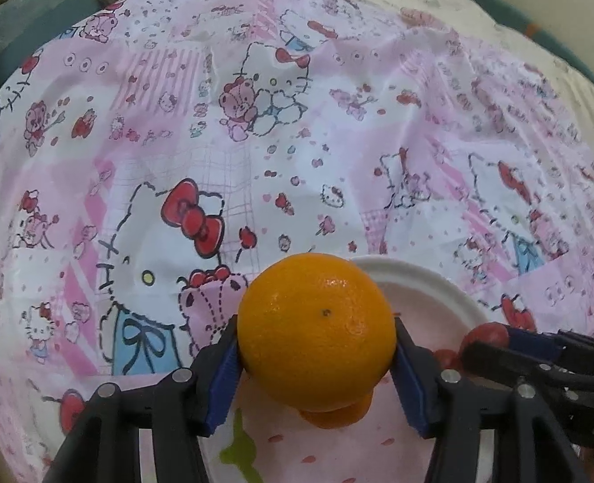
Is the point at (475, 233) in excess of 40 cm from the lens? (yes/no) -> No
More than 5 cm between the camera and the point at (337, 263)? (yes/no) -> Yes
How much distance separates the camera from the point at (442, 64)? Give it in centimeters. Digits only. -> 29.4
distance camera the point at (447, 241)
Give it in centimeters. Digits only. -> 19.3
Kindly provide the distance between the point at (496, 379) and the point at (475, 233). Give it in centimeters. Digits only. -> 13.8
